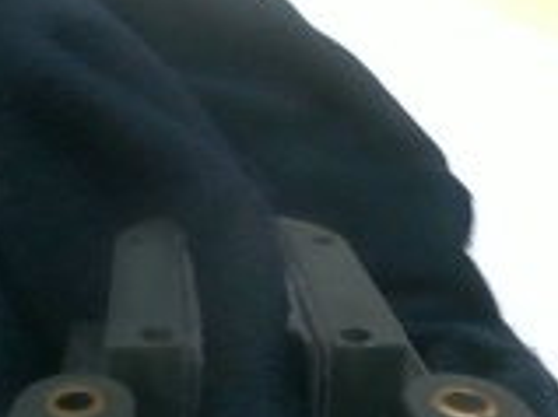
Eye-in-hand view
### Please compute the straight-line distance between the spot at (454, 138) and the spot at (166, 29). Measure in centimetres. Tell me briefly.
Estimated: 11.8 centimeters.

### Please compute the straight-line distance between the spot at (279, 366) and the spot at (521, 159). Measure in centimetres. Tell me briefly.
Estimated: 23.5 centimeters.

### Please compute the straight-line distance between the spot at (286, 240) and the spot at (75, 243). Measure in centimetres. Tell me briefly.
Estimated: 3.7 centimeters.

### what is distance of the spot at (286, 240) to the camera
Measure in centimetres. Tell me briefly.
Depth: 11.4 centimeters.

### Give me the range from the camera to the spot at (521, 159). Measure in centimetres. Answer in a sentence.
The spot at (521, 159) sits about 30.4 centimeters away.

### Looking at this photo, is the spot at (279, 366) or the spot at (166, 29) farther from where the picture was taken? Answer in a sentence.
The spot at (166, 29) sits farther back.

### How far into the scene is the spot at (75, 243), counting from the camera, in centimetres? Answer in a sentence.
Its depth is about 12.5 centimeters.

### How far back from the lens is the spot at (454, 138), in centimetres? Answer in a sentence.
It's about 30.9 centimeters away.

